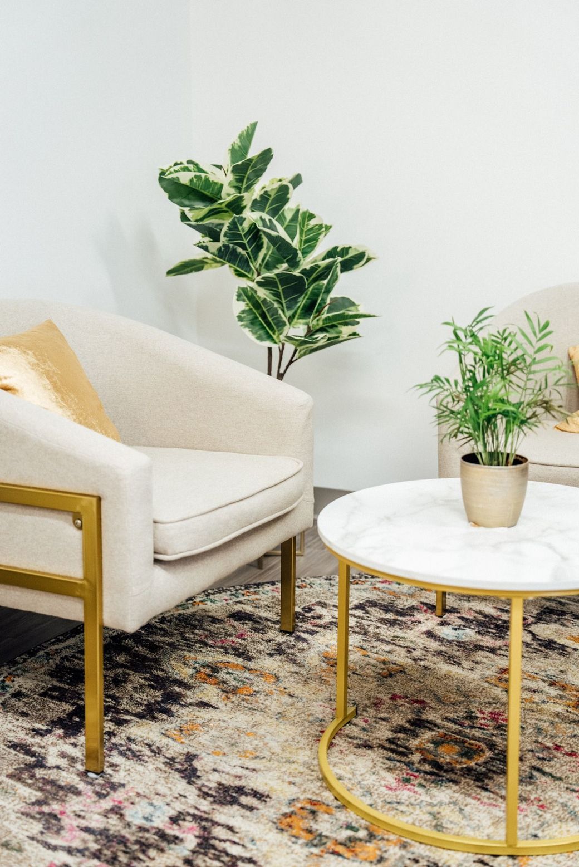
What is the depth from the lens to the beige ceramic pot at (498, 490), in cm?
163.9
